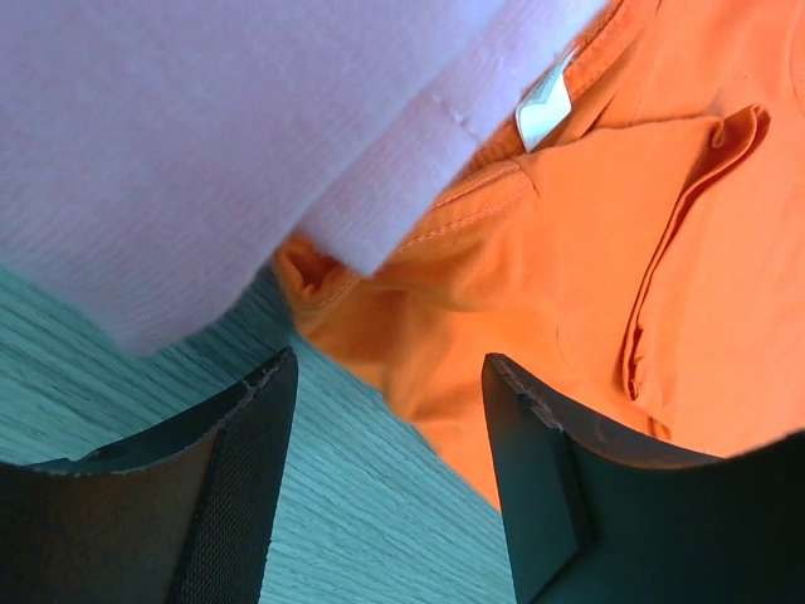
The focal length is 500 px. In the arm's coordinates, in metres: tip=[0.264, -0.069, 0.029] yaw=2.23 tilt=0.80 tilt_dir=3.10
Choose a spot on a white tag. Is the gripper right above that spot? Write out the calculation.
White tag: pixel (544, 107)
Where the gripper would land: (378, 356)
Gap right in the image: about 0.064 m
Gap up in the image: about 0.077 m
Image right, in the arm's axes = (cos(yaw), sin(yaw)) = (cos(2.23), sin(2.23)) = (-0.612, 0.790)
Image up, in the arm's axes = (-sin(yaw), cos(yaw)) = (-0.790, -0.612)
Move = gap right * image right + gap up * image up = 0.064 * (-0.612, 0.790) + 0.077 * (-0.790, -0.612) = (-0.100, 0.003) m
New position = tip + move = (0.264, -0.069) + (-0.100, 0.003) = (0.164, -0.066) m
Distance to move = sqrt((-0.100)^2 + 0.003^2) = 0.100 m
Lined up (within 0.02 m)? 0.100 >= 0.02, so no
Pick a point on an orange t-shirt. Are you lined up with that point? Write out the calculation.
Orange t-shirt: pixel (624, 257)
Where the gripper would land: (378, 356)
Gap right in the image: about 0.140 m
Gap up in the image: about 0.016 m
Image right, in the arm's axes = (cos(yaw), sin(yaw)) = (cos(2.23), sin(2.23)) = (-0.612, 0.790)
Image up, in the arm's axes = (-sin(yaw), cos(yaw)) = (-0.790, -0.612)
Move = gap right * image right + gap up * image up = 0.140 * (-0.612, 0.790) + 0.016 * (-0.790, -0.612) = (-0.098, 0.101) m
New position = tip + move = (0.264, -0.069) + (-0.098, 0.101) = (0.166, 0.032) m
Distance to move = sqrt((-0.098)^2 + 0.101^2) = 0.141 m
Lined up (within 0.02 m)? 0.141 >= 0.02, so no
